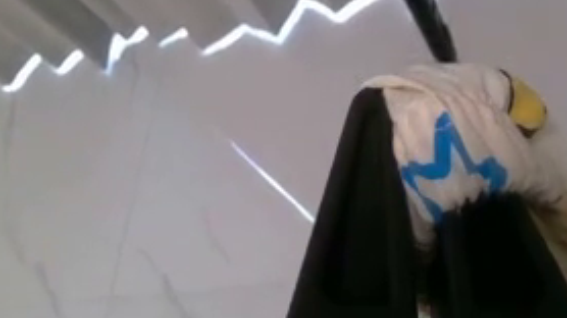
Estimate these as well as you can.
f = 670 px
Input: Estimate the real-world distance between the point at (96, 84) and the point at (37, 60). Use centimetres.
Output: 25 centimetres
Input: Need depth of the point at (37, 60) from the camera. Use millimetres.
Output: 1878 millimetres
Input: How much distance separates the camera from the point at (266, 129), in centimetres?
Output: 148 centimetres
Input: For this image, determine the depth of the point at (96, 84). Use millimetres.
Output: 1746 millimetres
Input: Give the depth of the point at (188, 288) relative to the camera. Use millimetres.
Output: 1406 millimetres
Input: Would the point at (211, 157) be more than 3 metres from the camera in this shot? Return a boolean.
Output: False
